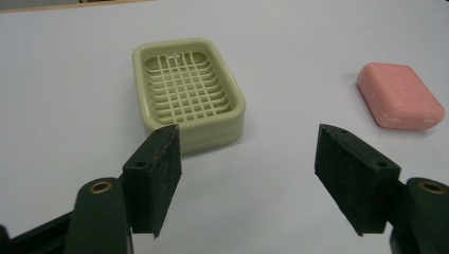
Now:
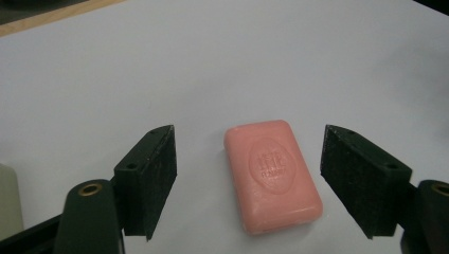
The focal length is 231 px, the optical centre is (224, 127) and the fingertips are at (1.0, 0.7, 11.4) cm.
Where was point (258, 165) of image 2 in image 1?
[395, 84]
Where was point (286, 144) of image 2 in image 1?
[412, 78]
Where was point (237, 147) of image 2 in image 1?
[377, 73]
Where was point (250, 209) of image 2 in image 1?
[392, 103]
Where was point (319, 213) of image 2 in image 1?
[441, 116]
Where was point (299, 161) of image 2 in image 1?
[423, 87]
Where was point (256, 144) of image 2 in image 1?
[391, 74]
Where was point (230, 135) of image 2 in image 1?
[369, 66]
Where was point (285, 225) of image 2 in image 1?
[417, 119]
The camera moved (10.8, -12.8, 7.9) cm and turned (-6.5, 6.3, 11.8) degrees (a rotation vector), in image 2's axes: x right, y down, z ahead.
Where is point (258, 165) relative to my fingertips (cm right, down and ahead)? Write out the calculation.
In image 1: (395, 84)
Lens distortion: small
With the camera's turn undone = (395, 84) rotated by (6.5, -6.3, -11.8) degrees = (349, 30)
Disparity in y = 30 - 165 = -135 px
Pixels from centre = 30 - 127 = -97 px
Depth = (focal length × move down - pixels from centre × move ahead) / disparity = (231 × (-12.8) - (-97) × 7.9) / (-135) = (-2956.8 - (-766.3)) / (-135) = -2190.5 / (-135) = 16.2 cm
Right of the camera = (x - centre x) × depth / focal length = (258 - 224) × 16.2 / 231 = 2.4 cm
Down from the camera = (y - centre y) × depth / focal length = (165 - 127) × 16.2 / 231 = 2.7 cm
Offset = (right, down, depth) - fingertips = (2.4, 2.7, 16.2) - (1.0, 0.7, 11.4) = (1.4, 2.0, 4.8) cm
Between the fingers? no
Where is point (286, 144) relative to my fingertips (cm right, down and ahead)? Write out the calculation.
In image 1: (412, 78)
Lens distortion: small
With the camera's turn undone = (412, 78) rotated by (6.5, -6.3, -11.8) degrees = (364, 21)
Disparity in y = 21 - 144 = -123 px
Pixels from centre = 21 - 127 = -106 px
Depth = (focal length × move down - pixels from centre × move ahead) / disparity = (231 × (-12.8) - (-106) × 7.9) / (-123) = (-2956.8 - (-837.4)) / (-123) = -2119.4 / (-123) = 17.2 cm
Right of the camera = (x - centre x) × depth / focal length = (286 - 224) × 17.2 / 231 = 4.6 cm
Down from the camera = (y - centre y) × depth / focal length = (144 - 127) × 17.2 / 231 = 1.3 cm
Offset = (right, down, depth) - fingertips = (4.6, 1.3, 17.2) - (1.0, 0.7, 11.4) = (3.6, 0.6, 5.8) cm
Between the fingers? no
